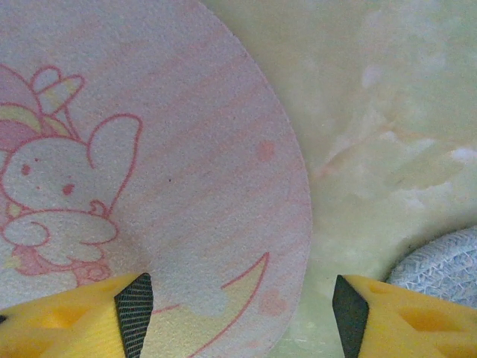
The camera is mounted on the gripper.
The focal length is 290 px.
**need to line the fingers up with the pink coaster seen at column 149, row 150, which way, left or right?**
left

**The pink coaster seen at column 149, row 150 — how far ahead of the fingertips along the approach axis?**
Approximately 0.3 in.

